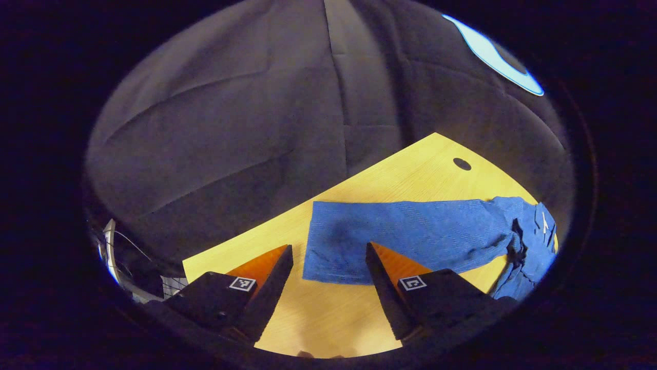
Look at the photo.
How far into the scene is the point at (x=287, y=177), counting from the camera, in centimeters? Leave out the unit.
56.1
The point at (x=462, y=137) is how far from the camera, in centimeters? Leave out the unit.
35.9
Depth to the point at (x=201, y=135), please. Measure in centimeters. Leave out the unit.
33.9
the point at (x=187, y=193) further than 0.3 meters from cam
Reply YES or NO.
YES
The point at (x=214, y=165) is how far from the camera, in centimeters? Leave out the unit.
40.5
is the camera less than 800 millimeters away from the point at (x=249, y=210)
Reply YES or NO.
YES
